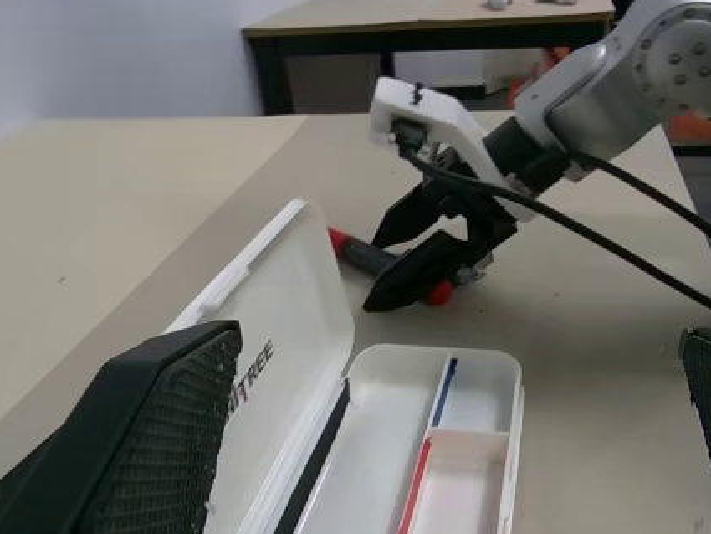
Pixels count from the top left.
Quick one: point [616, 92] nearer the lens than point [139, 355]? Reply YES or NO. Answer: NO.
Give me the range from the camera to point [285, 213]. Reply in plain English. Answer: 0.285m from the camera.
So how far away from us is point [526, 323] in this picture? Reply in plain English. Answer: Point [526, 323] sits about 0.376m away.
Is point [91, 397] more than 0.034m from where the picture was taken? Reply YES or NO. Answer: YES.
